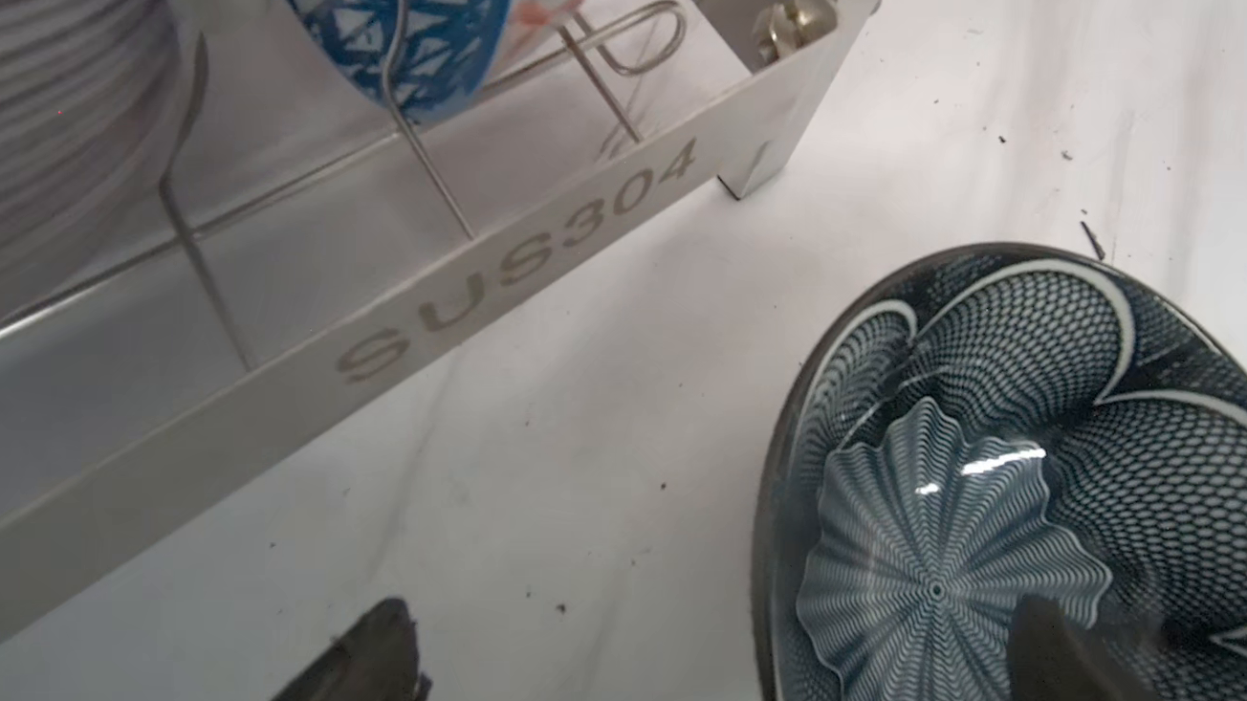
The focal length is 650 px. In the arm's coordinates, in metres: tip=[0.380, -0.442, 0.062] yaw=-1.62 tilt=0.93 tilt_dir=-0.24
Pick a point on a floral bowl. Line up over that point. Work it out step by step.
Floral bowl: pixel (1026, 439)
Going straight down, the gripper lands at: (653, 629)
Offset right in the image ≈ 0.082 m
Offset up in the image ≈ 0.036 m
Image right, in the arm's axes = (cos(yaw), sin(yaw)) = (cos(-1.62), sin(-1.62)) = (-0.049, -0.999)
Image up, in the arm's axes = (-sin(yaw), cos(yaw)) = (0.999, -0.049)
Move = offset right * image right + offset up * image up = 0.082 * (-0.049, -0.999) + 0.036 * (0.999, -0.049) = (0.032, -0.084) m
New position = tip + move = (0.380, -0.442) + (0.032, -0.084) = (0.412, -0.526) m
Distance to move = sqrt(0.032^2 + (-0.084)^2) = 0.090 m
Lined up before the move (within 0.02 m)? 0.090 >= 0.02, so no
